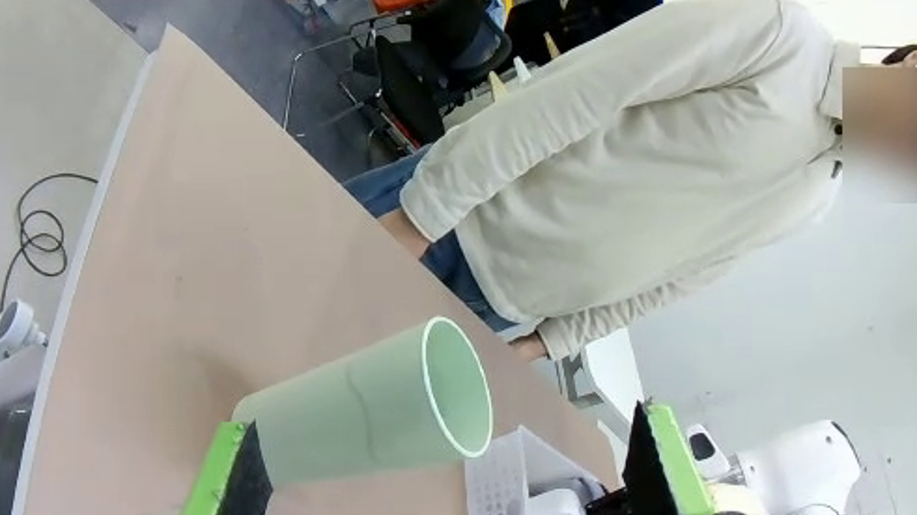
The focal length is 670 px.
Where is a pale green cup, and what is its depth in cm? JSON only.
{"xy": [400, 403], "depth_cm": 37.2}
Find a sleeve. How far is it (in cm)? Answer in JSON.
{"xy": [703, 43], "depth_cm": 69.6}
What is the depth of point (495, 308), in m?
0.97
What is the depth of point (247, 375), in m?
0.48
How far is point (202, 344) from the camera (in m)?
0.45
